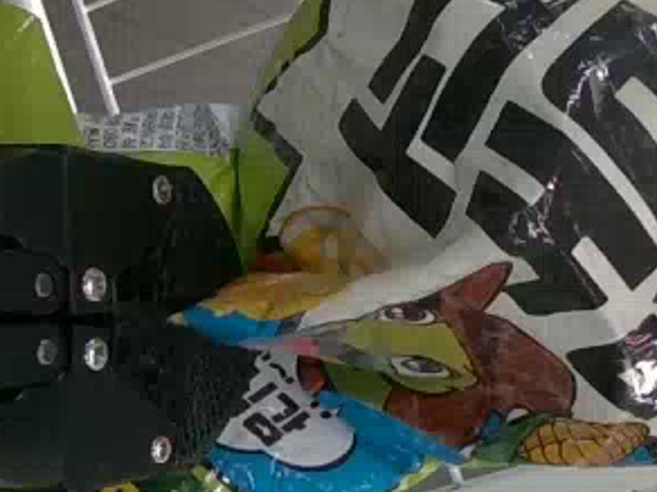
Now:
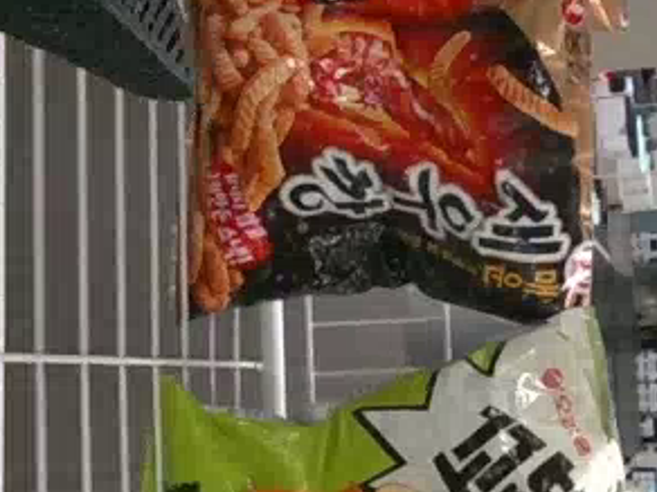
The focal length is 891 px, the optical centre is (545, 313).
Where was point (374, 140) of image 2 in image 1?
out of view
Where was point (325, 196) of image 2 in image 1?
out of view
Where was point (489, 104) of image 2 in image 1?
out of view
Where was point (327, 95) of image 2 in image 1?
out of view
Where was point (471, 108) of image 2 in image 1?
out of view
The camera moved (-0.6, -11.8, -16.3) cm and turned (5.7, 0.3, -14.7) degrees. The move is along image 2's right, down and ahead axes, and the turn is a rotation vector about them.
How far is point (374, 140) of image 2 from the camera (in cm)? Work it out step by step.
In image 1: out of view, so can't triangulate
Estimated depth ~ 39.0 cm
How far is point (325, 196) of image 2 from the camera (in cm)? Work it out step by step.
In image 1: out of view, so can't triangulate
Estimated depth ~ 40.0 cm
